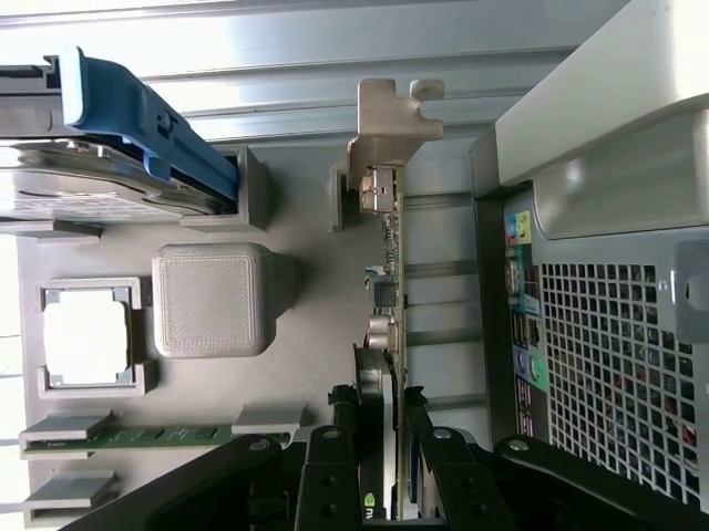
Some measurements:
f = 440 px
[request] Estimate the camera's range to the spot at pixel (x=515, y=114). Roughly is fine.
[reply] 18 centimetres
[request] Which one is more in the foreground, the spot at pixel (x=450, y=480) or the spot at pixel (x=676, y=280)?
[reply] the spot at pixel (x=450, y=480)
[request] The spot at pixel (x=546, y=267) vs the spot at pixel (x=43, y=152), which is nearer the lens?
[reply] the spot at pixel (x=43, y=152)
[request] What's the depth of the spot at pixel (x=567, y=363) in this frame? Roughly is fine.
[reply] 18 centimetres
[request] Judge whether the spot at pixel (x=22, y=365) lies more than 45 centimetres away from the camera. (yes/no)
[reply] no
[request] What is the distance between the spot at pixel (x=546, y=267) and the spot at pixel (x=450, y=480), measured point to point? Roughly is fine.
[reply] 13 centimetres
